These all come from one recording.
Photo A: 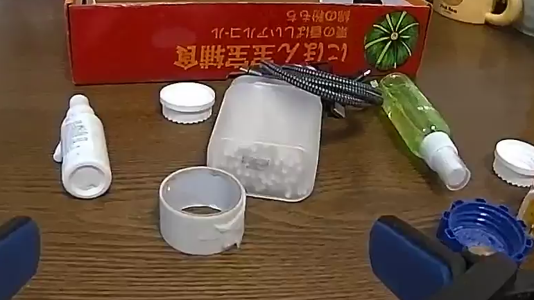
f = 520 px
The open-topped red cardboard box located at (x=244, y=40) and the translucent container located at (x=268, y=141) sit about 15.8 centimeters from each other.
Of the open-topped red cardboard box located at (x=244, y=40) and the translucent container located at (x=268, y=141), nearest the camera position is the translucent container.
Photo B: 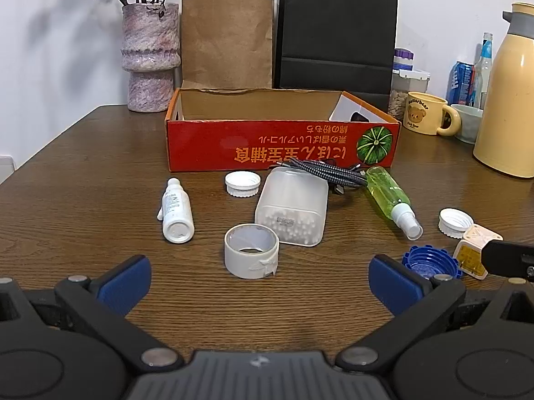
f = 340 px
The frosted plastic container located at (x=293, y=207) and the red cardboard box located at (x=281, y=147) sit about 16.1 centimeters from each other.
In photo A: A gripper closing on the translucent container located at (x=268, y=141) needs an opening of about 6.2 centimeters.
